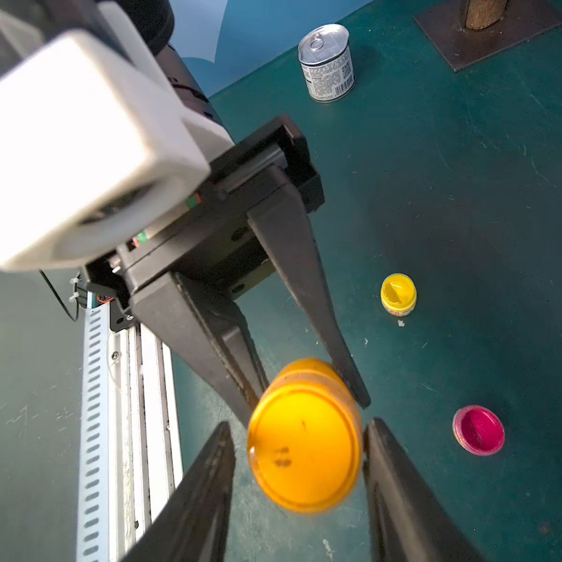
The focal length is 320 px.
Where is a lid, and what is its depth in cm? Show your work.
Pixel: (302, 452)
Endpoints: (247, 437), (362, 434)
Size in pixels = sqrt((362 - 247)^2 + (437 - 434)^2) = 115 px
Physical size: about 3.1 cm
Distance from the camera = focal length * physical size / size in pixels = 320 * 3.1 / 115 = 8.6 cm
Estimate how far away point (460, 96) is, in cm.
41.3
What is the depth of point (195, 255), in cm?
12.8
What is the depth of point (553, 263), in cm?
30.1
